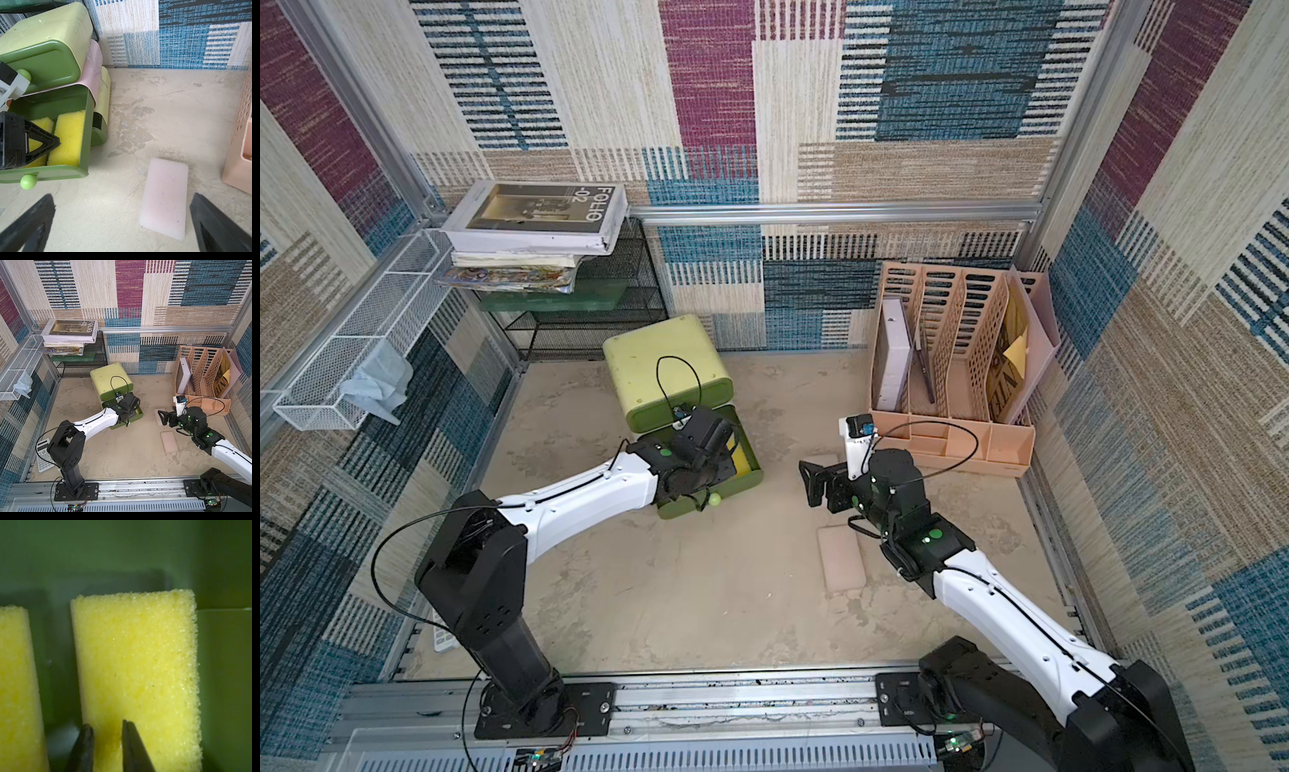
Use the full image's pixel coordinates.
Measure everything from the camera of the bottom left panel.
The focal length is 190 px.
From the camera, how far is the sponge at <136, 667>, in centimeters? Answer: Depth: 10 centimeters.
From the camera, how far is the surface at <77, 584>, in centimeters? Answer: Depth: 9 centimeters.
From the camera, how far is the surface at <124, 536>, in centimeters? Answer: Depth: 10 centimeters.
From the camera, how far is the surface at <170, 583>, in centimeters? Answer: Depth: 11 centimeters.
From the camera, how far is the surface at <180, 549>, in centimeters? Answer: Depth: 11 centimeters.
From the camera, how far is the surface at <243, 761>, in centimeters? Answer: Depth: 11 centimeters.
